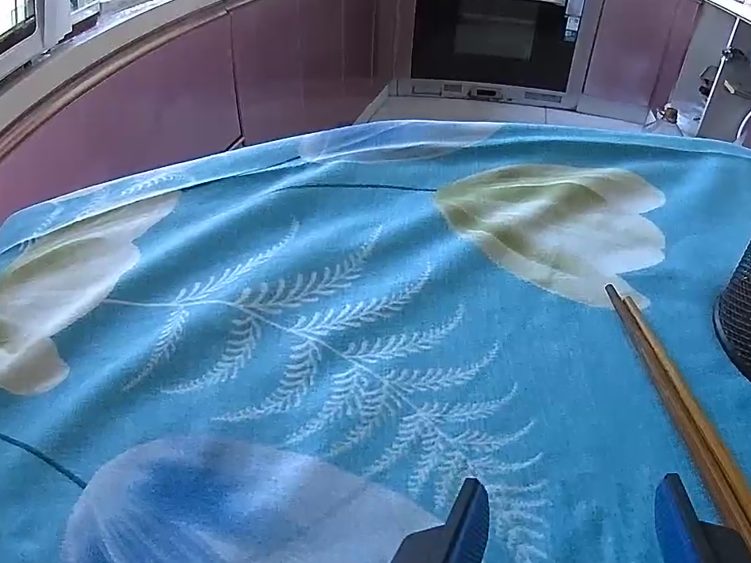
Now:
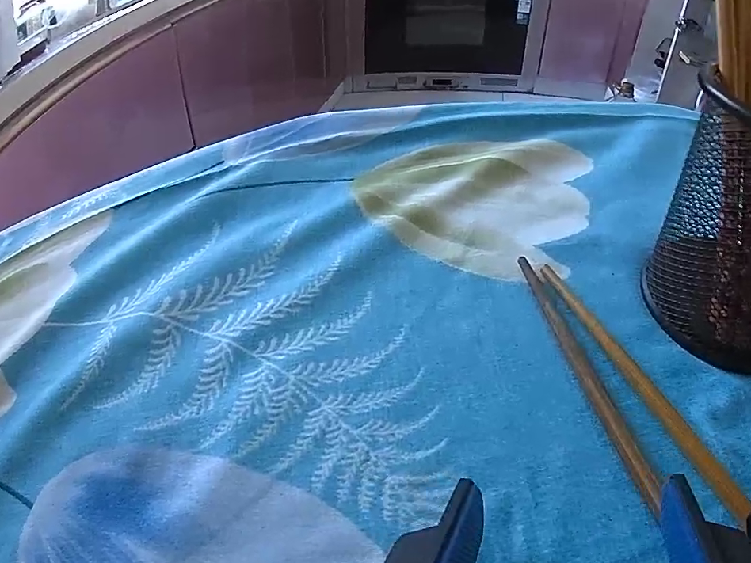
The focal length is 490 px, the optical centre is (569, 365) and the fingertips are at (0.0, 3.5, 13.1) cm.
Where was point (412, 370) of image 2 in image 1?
[506, 385]
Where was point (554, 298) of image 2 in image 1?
[636, 327]
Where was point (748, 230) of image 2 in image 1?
out of view
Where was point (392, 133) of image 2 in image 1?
[473, 147]
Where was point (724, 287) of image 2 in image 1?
out of view
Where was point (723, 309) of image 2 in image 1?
out of view
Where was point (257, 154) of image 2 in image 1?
[335, 153]
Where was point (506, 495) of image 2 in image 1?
[598, 509]
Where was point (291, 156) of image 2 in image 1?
[372, 159]
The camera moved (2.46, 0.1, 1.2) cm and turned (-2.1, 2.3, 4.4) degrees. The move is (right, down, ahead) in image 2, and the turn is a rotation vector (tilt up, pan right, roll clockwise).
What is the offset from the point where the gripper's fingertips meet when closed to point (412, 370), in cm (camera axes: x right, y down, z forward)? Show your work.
In image 1: (506, 385)
Lens distortion: too large to triangulate
Depth by eye ≈ 16.1 cm
Right of the camera ≈ -5.4 cm
Down from the camera ≈ 0.2 cm
From the fingertips = (right, down, depth) - fingertips = (-5.4, 0.2, 16.1) - (0.0, 3.5, 13.1) = (-5.4, -3.3, 3.0) cm
Is that point where the fingertips would close? no
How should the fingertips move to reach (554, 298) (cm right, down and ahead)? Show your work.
In image 1: (636, 327)
Lens distortion: small
Without the rotation = (636, 327) rotated by (2.1, -2.3, -4.4) degrees = (612, 305)
Parallax in x = 612 - 554 = 58 px
Pixels from centre = 612 - 569 = 43 px
Depth = (focal length * move right - pixels from centre * move ahead) / parallax = (490 * 2.46 - 43 * 1.2) / 58 = (1205.4 - 51.6) / 58 = 1153.8 / 58 = 19.9 cm
Right of the camera = (x - centre x) * depth / focal length = (554 - 569) * 19.9 / 490 = -0.6 cm
Down from the camera = (y - centre y) * depth / focal length = (298 - 365) * 19.9 / 490 = -2.7 cm
From the fingertips = (right, down, depth) - fingertips = (-0.6, -2.7, 19.9) - (0.0, 3.5, 13.1) = (-0.6, -6.2, 6.8) cm
Is that point where the fingertips would close? no
